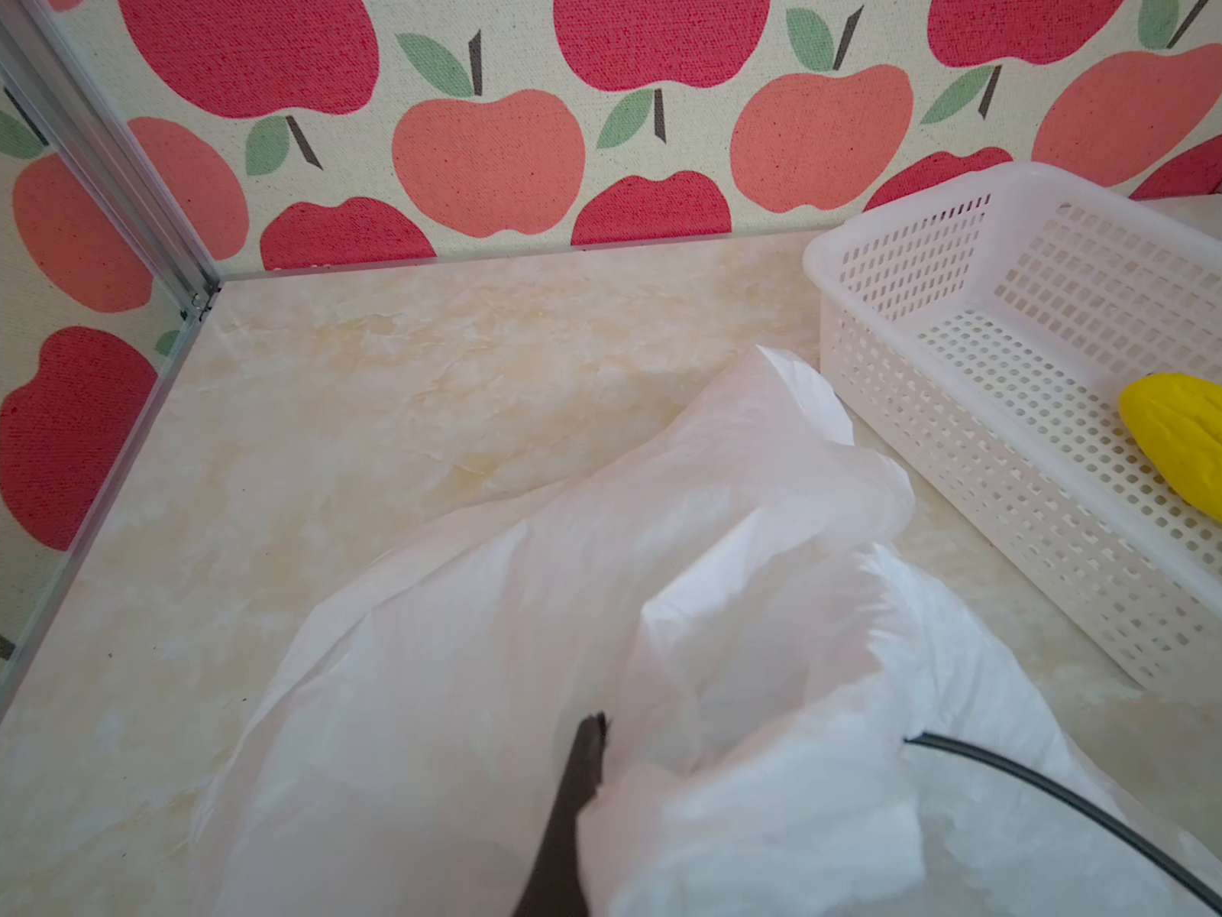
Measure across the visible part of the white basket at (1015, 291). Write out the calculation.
Actual span ≈ 26.5 cm
Opposite edges: (1031, 579), (1195, 231)
Span in the image = √((1195 - 1031)² + (579 - 231)²) = 385 px
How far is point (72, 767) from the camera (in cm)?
28.5
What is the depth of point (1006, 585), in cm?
33.2
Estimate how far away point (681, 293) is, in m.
0.506
